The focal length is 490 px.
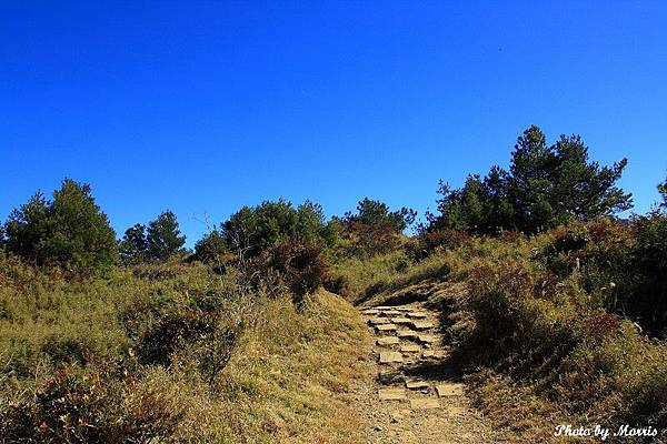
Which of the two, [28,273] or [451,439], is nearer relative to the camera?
[451,439]

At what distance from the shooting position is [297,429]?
225 inches

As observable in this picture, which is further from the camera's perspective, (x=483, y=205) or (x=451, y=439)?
(x=483, y=205)

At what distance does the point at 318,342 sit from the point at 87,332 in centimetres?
405

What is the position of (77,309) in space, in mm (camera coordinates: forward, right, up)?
(11516, -6083, -2072)

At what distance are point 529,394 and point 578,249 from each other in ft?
22.8

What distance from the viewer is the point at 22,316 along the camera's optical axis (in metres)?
10.8

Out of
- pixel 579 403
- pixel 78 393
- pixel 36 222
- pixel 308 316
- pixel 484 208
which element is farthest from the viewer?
pixel 484 208

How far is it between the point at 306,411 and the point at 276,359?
1683 millimetres

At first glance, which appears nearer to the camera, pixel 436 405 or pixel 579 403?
pixel 579 403

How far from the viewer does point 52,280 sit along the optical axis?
546 inches

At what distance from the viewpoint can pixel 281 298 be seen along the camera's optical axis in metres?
10.7

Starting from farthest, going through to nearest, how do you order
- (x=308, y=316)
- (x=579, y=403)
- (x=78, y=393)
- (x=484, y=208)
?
1. (x=484, y=208)
2. (x=308, y=316)
3. (x=579, y=403)
4. (x=78, y=393)

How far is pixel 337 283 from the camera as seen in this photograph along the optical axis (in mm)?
15836

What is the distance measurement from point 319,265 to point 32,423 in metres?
8.66

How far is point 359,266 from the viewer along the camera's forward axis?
19500mm

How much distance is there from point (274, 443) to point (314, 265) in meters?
7.26

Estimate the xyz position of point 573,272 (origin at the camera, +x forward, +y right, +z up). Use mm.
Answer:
(10562, 5217, -1101)

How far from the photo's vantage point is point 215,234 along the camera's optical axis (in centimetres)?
1359

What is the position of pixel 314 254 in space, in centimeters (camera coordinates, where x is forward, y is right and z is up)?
(1262, -51, -85)

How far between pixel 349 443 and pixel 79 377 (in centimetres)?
302

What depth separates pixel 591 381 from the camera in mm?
5969

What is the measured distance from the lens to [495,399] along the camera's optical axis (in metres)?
6.81
